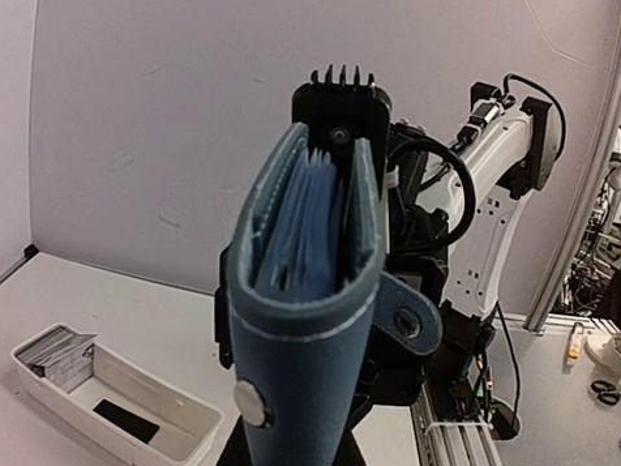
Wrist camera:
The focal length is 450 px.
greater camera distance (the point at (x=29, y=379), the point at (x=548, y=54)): point at (x=548, y=54)
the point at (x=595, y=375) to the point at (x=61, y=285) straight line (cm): 101
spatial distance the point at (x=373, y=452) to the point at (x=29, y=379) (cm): 44
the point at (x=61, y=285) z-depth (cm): 70
